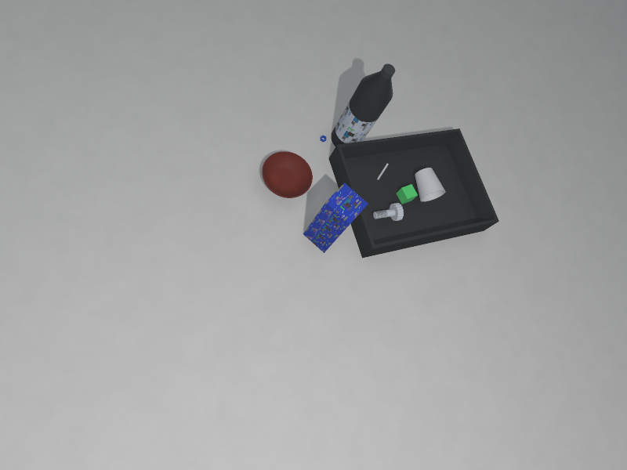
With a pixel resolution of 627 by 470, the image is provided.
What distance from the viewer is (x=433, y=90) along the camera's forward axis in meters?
1.62

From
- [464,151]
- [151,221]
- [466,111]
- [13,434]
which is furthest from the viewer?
[466,111]

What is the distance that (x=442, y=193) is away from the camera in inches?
56.59

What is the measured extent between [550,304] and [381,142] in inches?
26.31

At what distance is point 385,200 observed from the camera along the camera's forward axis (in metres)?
1.42

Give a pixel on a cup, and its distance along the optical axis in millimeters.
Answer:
(428, 185), 1403 millimeters

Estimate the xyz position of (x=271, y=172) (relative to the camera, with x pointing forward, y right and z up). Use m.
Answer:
(1.350, -0.111, 0.165)

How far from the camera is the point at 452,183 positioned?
4.945ft

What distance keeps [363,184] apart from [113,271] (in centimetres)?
68.8

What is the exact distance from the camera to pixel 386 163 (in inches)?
57.80

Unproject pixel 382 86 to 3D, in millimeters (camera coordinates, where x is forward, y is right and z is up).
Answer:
(1209, 163, 353)

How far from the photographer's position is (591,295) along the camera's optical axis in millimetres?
1503

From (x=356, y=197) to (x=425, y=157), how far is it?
44.7cm

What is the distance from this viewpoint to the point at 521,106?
1708 mm

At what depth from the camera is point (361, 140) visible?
55.36 inches

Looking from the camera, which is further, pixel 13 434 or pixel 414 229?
pixel 414 229

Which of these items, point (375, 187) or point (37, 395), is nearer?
point (37, 395)

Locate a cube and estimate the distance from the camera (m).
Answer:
[407,193], 1.405 m

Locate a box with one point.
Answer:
(335, 217)

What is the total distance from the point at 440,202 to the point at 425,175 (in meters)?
0.11

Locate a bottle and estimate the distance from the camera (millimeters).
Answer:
(364, 107), 1260 millimeters
